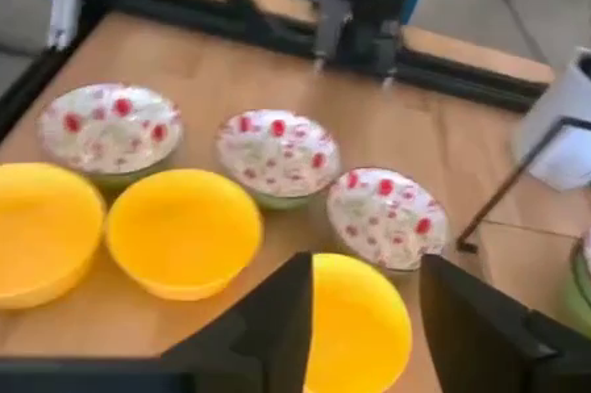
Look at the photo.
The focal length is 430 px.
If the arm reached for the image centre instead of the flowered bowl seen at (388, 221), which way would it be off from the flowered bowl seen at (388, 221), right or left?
left
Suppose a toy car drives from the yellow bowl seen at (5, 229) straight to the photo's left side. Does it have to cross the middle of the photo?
no
